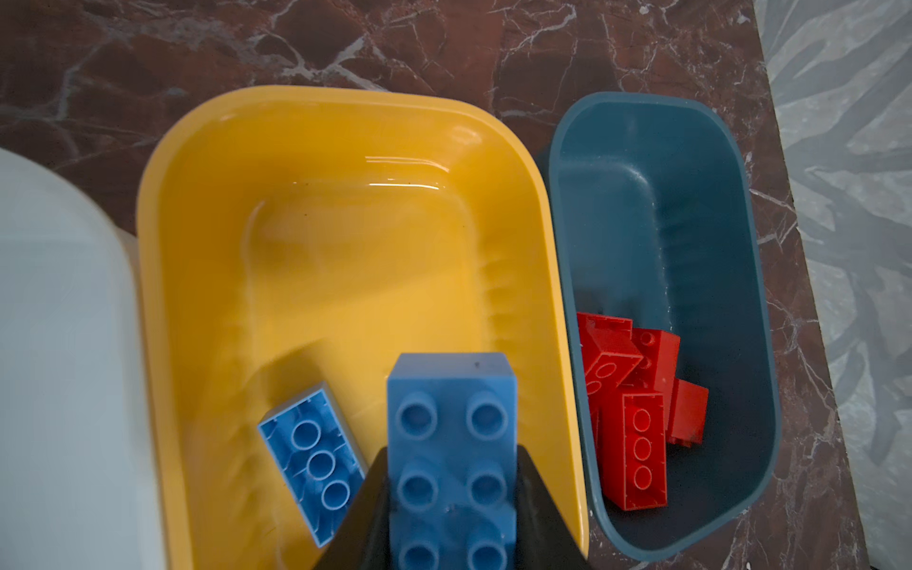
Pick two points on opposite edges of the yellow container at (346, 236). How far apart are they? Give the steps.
Physical size ~ 16.3 cm
Opposite edges: (148, 342), (562, 308)
Size in pixels = sqrt((562 - 148)**2 + (342 - 308)**2) = 415 px
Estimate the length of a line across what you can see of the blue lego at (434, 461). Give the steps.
Physical size ~ 2.9 cm
Opposite edges: (388, 461), (516, 461)
Size in pixels = 516 - 388 = 128 px
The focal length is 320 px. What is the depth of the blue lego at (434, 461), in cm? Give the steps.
Distance from the camera = focal length * physical size / size in pixels = 320 * 2.9 / 128 = 7.2 cm
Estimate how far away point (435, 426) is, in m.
0.071
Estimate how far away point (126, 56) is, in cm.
15.8
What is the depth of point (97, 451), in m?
0.145
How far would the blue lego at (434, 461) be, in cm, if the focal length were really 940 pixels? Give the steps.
Distance from the camera = focal length * physical size / size in pixels = 940 * 2.9 / 128 = 21.3 cm
